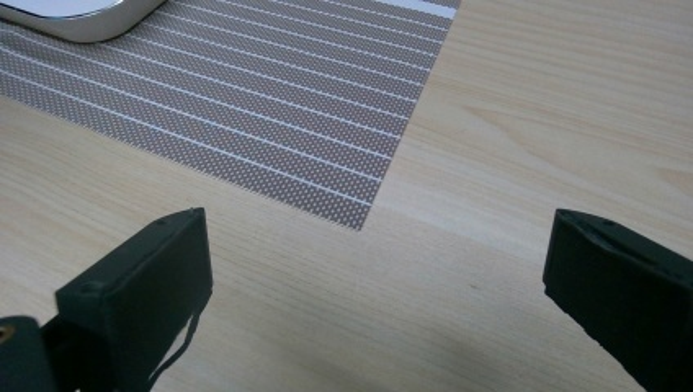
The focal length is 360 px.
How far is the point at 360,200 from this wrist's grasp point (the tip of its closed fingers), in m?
0.03

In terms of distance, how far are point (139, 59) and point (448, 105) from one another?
0.17 m

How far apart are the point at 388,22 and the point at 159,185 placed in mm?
156

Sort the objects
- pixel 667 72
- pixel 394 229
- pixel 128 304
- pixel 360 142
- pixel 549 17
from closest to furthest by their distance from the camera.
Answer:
1. pixel 128 304
2. pixel 394 229
3. pixel 360 142
4. pixel 667 72
5. pixel 549 17

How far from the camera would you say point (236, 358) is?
0.372ft

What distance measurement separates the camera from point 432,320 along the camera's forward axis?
0.12 metres

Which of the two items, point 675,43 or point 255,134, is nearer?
point 255,134

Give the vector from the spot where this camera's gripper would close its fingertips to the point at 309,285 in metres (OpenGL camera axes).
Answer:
(-0.022, -0.025, -0.014)

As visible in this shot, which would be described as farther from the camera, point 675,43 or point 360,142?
point 675,43

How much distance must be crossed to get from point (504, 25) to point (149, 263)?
0.744 ft

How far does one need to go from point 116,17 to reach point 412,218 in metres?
0.19

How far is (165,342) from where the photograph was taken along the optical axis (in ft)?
0.23

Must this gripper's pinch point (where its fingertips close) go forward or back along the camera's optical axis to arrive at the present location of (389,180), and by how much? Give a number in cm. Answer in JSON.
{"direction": "forward", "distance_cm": 3.8}

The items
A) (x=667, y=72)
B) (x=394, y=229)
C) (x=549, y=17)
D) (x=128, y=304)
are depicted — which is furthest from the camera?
(x=549, y=17)

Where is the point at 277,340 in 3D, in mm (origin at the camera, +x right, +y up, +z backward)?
(-23, -48, -116)

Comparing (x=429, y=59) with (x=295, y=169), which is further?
(x=429, y=59)

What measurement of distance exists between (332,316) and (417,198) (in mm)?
58

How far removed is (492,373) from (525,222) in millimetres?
59

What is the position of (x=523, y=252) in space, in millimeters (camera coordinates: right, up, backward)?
(67, -21, -134)

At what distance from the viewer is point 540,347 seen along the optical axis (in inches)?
4.56

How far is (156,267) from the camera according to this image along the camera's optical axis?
0.216ft

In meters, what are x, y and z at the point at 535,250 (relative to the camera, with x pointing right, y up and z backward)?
(0.072, -0.021, -0.134)

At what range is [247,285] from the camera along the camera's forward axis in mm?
126

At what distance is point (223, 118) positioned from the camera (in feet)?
0.55

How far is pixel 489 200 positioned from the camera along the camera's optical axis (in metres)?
0.15

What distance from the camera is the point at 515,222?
140 mm

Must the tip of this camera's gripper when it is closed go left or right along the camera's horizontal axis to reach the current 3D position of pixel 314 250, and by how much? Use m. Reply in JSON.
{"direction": "left", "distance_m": 0.020}
